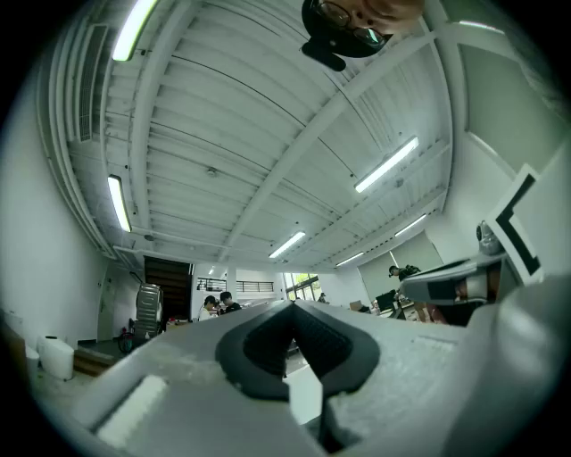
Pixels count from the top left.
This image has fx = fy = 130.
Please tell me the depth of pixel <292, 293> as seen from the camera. 19.5 feet.
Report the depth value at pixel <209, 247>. 9.6 feet.
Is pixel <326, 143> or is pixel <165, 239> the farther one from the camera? Pixel <165, 239>.
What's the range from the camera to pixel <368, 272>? 17.5 feet.
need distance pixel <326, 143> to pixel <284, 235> 6.8 feet.
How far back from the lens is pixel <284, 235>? 10.0 feet.
